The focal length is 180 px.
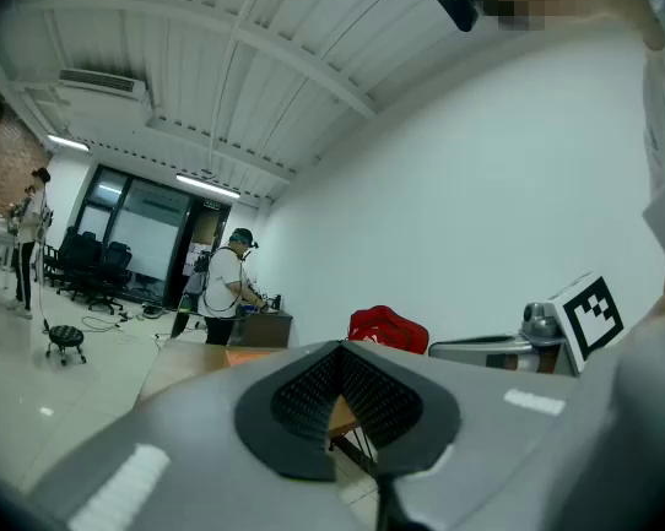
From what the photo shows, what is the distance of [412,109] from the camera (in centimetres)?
108.4

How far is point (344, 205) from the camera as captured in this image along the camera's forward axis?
1536 millimetres

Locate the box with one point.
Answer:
[248, 357]

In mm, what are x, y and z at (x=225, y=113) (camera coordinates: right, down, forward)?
(-1311, -1832, 1650)

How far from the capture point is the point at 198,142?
1.925 m

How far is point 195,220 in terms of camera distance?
11.265ft

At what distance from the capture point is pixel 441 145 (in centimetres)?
87.4

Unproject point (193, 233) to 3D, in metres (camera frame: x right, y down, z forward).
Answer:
(-3.017, -0.661, 3.425)

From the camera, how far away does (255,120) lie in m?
1.781

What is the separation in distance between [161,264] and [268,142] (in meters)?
3.197

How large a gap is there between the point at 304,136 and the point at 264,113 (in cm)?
56.9

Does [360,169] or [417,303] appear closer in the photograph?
[417,303]

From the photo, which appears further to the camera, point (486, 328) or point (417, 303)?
point (417, 303)

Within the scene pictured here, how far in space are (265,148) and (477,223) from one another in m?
2.702

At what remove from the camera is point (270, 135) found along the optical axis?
201.8 cm

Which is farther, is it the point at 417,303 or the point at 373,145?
the point at 373,145

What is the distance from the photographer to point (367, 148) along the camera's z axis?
1.436m

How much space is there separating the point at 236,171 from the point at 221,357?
3.310m
